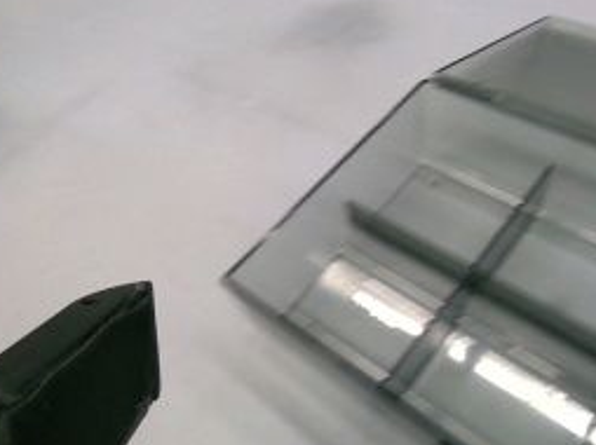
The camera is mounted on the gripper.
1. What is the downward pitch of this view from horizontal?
50°.
